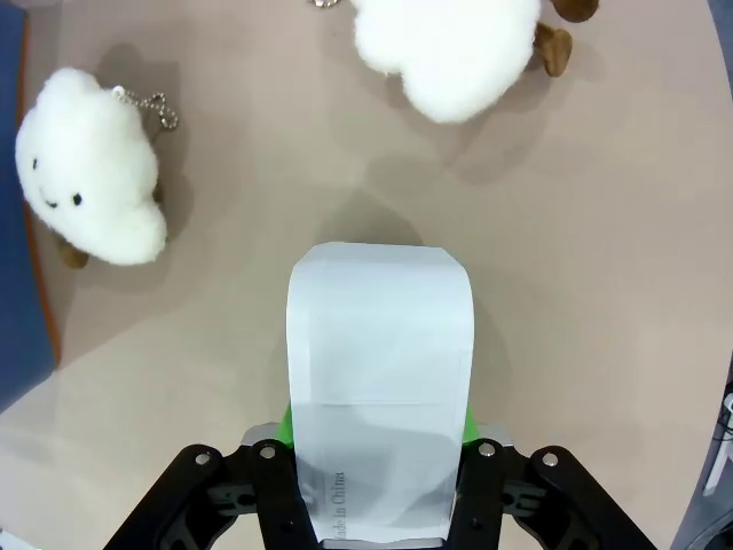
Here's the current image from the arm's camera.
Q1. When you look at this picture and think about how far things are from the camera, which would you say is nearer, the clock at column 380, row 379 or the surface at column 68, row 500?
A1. the clock at column 380, row 379

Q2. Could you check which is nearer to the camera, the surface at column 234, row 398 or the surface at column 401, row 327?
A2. the surface at column 401, row 327

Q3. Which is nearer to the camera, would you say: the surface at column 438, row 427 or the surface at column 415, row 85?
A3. the surface at column 438, row 427

